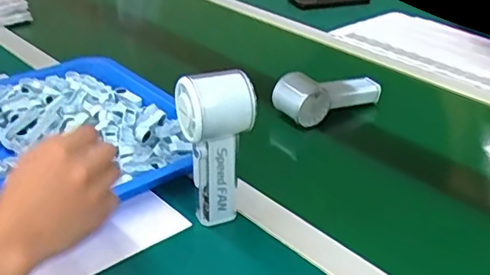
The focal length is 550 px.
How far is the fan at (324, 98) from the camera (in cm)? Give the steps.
Edges: (272, 92), (378, 101)
Physical size: about 14.7 cm
Size in pixels = sqrt((378 - 272)^2 + (101 - 92)^2) = 106 px
Distance from the camera = focal length * physical size / size in pixels = 550 * 14.7 / 106 = 76.3 cm
